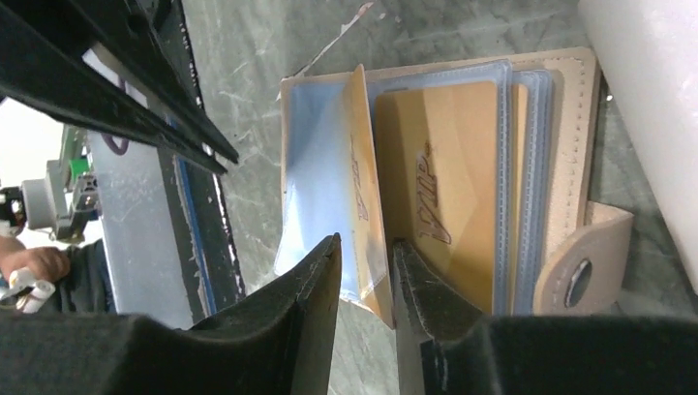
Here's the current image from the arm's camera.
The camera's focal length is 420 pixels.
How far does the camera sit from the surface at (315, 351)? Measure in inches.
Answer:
3.9 in
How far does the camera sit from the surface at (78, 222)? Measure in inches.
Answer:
36.4 in
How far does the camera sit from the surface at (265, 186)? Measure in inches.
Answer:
10.3 in
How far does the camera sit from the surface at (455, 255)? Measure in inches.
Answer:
5.1 in
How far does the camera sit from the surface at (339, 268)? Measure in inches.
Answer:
5.7 in
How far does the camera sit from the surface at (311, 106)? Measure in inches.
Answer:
7.6 in
